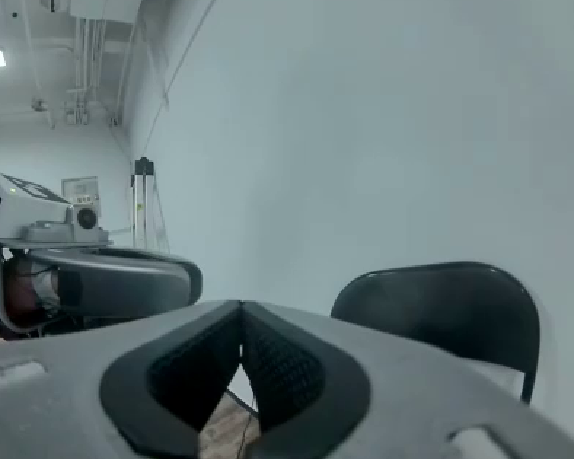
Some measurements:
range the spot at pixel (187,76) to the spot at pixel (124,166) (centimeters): 190.3
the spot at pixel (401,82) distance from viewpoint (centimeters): 36.0
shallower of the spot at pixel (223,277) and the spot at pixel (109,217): spot at pixel (223,277)
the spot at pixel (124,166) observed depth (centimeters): 213.0
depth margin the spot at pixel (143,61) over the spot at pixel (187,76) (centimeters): 41.6
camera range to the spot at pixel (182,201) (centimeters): 117.1
